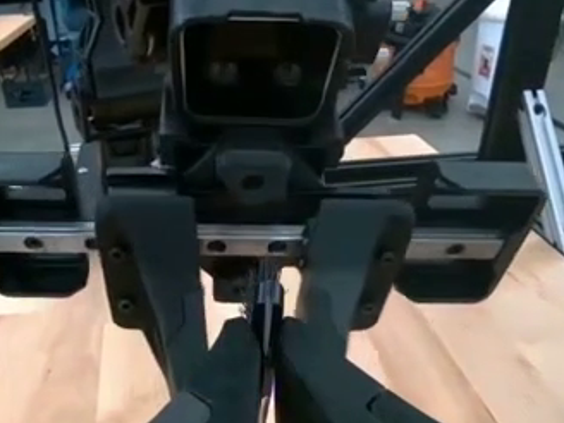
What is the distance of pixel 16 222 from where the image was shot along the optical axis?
17.3 centimetres

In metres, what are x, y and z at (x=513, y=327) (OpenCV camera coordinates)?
(0.161, 0.083, 0.407)

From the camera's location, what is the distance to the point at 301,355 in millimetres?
87

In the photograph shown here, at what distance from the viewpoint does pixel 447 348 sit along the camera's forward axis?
1.263 ft

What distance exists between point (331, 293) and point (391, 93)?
37.8cm

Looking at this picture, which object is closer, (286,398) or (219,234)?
(286,398)

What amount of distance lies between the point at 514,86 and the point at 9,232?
1.586 ft

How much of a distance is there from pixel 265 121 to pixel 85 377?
249mm

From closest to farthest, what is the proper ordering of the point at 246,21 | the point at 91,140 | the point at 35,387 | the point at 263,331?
the point at 263,331, the point at 246,21, the point at 35,387, the point at 91,140

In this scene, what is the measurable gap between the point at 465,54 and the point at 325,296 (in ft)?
12.330

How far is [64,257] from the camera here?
0.194 metres

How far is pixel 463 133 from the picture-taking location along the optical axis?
3.092 meters

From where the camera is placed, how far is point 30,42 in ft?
6.144

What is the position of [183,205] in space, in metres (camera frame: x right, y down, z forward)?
(-0.028, -0.002, 0.155)

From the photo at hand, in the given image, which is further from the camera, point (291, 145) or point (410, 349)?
point (410, 349)

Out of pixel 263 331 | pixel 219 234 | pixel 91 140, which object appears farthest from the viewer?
pixel 91 140

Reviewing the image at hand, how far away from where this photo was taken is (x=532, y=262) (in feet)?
1.591

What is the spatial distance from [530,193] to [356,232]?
0.056 meters

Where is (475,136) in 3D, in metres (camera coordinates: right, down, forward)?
(0.995, -0.382, 3.066)

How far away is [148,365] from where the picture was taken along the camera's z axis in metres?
0.356

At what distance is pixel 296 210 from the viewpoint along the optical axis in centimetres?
17.5

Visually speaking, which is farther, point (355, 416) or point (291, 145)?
point (291, 145)

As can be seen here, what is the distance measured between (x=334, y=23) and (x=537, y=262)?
1.314 feet
